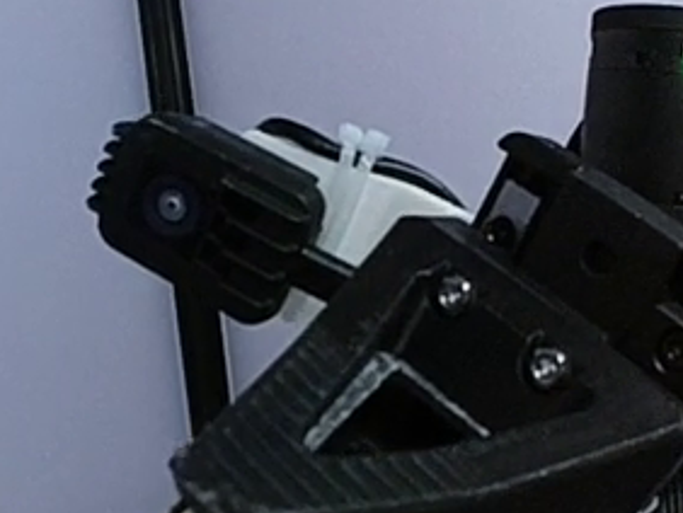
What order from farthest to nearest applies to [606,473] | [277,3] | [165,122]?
1. [277,3]
2. [165,122]
3. [606,473]

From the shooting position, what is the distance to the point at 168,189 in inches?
7.37

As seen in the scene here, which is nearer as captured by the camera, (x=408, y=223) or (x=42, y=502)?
(x=408, y=223)

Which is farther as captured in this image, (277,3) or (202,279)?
(277,3)

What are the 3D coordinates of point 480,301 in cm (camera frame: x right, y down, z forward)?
(2.4, 0.8, 14.3)

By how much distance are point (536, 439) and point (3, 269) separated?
587 mm

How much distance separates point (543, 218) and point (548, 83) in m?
0.447

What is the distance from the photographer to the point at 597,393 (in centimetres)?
12.9

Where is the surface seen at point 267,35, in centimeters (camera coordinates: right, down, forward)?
(-6.2, -19.4, 71.1)

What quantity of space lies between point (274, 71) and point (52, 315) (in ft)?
0.934

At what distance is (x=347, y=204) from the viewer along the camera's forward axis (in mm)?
190

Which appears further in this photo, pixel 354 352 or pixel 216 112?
pixel 216 112

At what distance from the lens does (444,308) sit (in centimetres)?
14.3

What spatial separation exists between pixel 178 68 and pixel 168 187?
23.75 inches

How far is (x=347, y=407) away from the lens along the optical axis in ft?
0.416

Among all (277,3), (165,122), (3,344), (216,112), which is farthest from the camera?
(216,112)

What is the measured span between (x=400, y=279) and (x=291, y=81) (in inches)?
23.02

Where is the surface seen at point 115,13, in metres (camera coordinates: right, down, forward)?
(-0.207, -0.229, 0.733)

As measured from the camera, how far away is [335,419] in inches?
4.80

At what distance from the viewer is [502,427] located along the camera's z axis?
0.446 ft

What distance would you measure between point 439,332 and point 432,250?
1.5 cm

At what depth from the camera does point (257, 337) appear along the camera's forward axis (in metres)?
0.771

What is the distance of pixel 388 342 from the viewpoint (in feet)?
0.462
